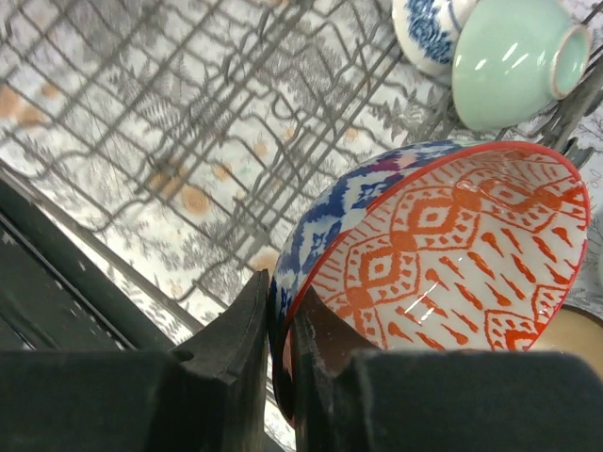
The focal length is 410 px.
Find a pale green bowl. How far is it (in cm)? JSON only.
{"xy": [523, 47], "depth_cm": 30.7}
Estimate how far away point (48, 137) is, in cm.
43.6
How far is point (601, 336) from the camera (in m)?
0.303
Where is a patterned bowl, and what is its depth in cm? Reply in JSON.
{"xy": [434, 247], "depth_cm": 16.9}
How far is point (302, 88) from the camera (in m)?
0.422
